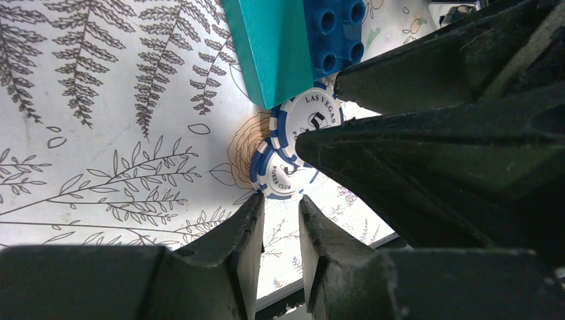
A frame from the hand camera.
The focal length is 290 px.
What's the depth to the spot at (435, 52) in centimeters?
Looks like 10.4cm.
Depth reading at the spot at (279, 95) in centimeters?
The camera is 11.4cm from the spot at (279, 95).
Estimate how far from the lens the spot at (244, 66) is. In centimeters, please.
Estimated at 10.9cm.
